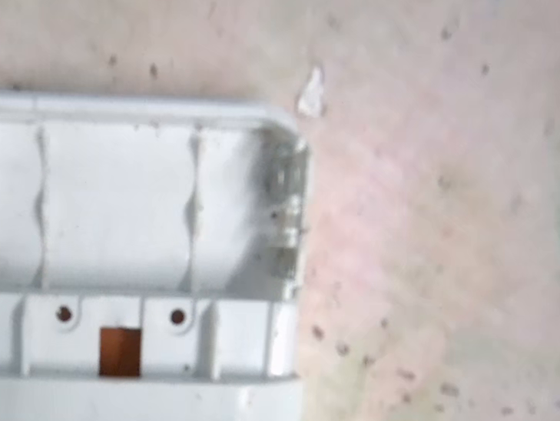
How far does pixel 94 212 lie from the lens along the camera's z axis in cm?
7.7

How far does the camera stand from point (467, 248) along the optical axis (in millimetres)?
107

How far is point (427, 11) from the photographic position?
3.98 inches

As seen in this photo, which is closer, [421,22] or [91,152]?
[91,152]

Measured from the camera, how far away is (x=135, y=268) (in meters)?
0.08

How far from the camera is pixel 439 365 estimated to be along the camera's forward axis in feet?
0.35

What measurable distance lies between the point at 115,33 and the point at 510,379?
9.3 cm

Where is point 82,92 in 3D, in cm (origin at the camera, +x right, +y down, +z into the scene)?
(-3.0, -1.7, 8.1)

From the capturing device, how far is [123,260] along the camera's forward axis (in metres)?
0.08

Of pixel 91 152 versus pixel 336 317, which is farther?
pixel 336 317

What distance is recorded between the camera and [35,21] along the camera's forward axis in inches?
3.07

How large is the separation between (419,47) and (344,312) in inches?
1.59

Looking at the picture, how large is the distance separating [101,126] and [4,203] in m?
0.02

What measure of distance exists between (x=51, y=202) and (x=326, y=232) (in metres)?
0.05

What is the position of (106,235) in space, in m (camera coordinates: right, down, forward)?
(-0.026, 0.003, 0.077)

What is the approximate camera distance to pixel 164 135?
0.265 feet

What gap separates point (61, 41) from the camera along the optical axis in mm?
79

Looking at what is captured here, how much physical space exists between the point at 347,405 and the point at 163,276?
0.147ft

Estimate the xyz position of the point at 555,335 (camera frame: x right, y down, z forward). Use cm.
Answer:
(4.8, 2.4, 11.6)

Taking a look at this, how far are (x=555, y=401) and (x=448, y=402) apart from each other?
0.02m
